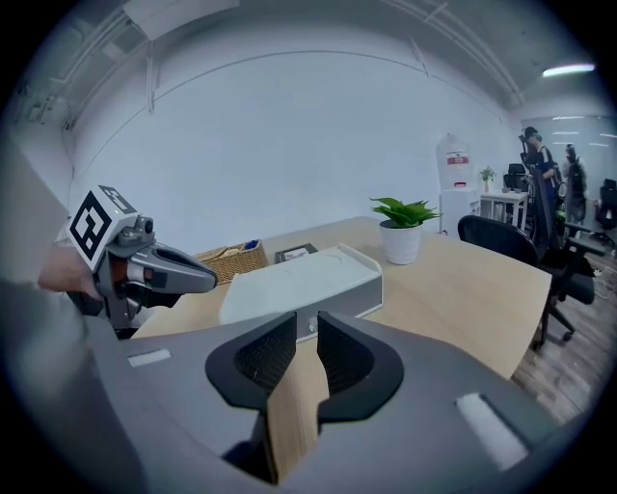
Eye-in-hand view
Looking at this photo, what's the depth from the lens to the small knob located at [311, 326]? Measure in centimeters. About 19.6 centimeters.
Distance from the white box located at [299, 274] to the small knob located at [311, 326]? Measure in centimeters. About 9.0 centimeters.
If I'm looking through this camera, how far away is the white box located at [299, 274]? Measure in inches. About 10.0 inches.
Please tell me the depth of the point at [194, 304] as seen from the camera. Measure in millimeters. About 341 millimeters.
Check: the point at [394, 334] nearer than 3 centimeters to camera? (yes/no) No.
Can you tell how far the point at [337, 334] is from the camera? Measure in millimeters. About 79 millimeters.
